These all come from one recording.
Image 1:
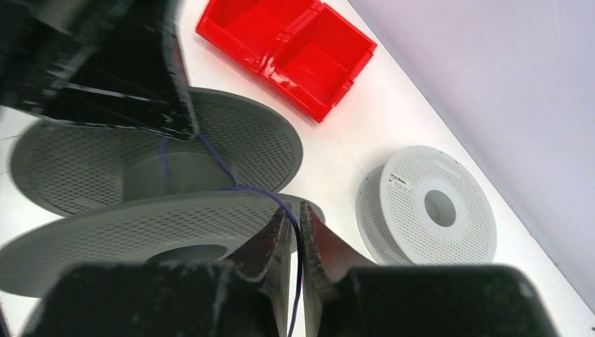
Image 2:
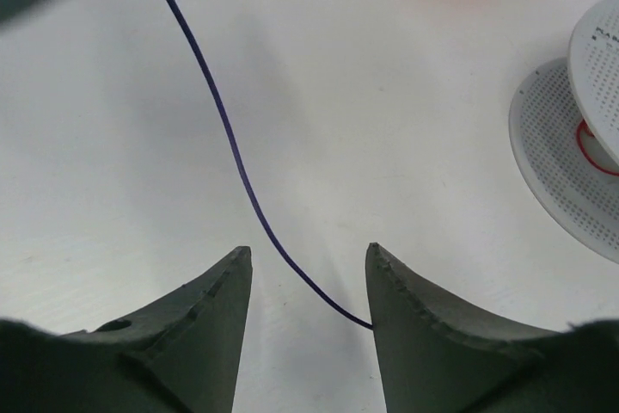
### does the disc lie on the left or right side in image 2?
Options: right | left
right

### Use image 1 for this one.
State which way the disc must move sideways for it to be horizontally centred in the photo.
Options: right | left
right

